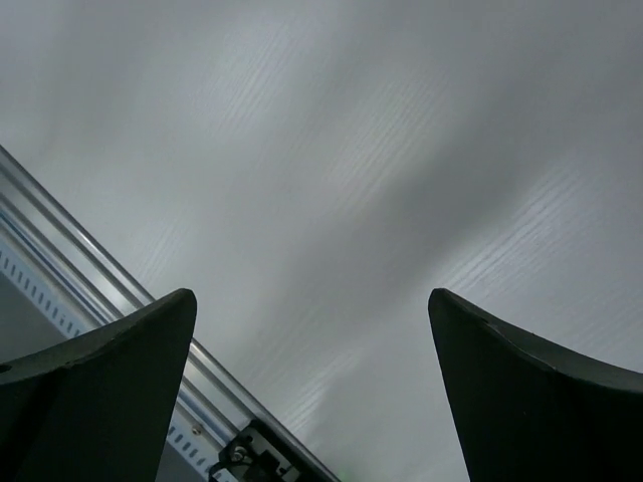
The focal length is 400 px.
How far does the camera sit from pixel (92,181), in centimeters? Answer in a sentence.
Pixel (92,181) is at a depth of 33.8 centimeters.

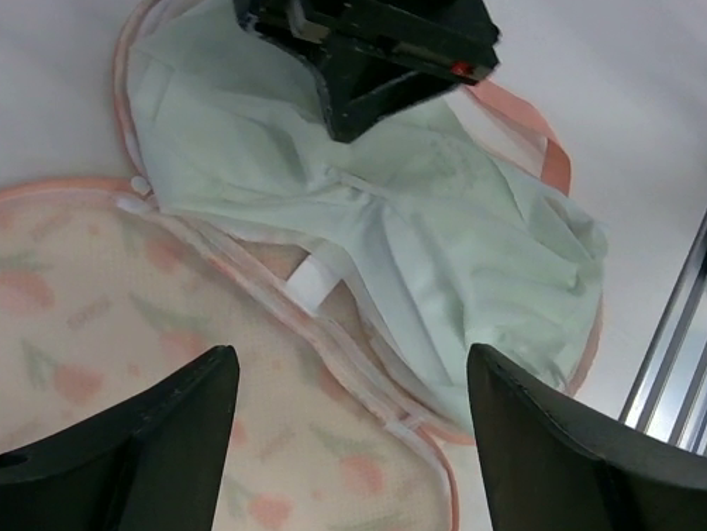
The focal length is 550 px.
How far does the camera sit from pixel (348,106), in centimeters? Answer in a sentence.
Pixel (348,106) is at a depth of 24.7 centimeters.

